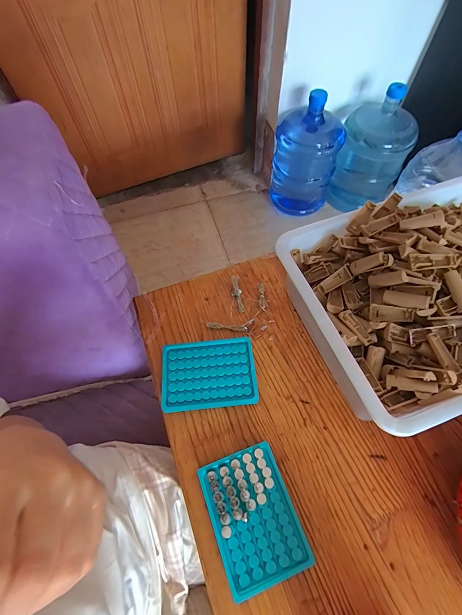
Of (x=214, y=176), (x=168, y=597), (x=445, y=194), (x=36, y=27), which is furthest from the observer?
(x=214, y=176)

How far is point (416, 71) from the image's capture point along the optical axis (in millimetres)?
1034

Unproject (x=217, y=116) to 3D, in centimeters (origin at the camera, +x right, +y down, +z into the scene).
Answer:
(-5.6, -78.7, 125.2)

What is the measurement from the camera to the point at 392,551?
0.346 metres

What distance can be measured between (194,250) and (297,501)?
1028 millimetres

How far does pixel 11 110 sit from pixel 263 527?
572 mm

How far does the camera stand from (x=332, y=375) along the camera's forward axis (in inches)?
17.56

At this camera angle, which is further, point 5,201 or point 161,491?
point 161,491

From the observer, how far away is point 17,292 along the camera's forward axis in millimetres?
348

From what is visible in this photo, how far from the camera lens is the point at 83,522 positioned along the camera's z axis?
0.496 ft

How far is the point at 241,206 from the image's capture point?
52.11 inches

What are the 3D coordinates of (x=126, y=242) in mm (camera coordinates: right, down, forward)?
(-429, -266, 1253)

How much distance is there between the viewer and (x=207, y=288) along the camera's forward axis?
0.527 metres

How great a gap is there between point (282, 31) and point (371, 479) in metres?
1.104

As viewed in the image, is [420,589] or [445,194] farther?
[445,194]

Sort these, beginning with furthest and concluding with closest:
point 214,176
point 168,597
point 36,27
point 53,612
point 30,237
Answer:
point 214,176
point 36,27
point 168,597
point 30,237
point 53,612

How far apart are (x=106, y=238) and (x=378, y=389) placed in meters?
0.443

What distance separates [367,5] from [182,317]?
108.0 cm

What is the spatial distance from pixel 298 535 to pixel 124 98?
1.312 meters

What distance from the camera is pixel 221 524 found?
0.351 m

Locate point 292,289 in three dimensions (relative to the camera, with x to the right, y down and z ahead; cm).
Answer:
(10.4, -3.0, 51.0)

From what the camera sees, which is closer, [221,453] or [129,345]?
[221,453]

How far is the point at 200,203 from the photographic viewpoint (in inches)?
53.24
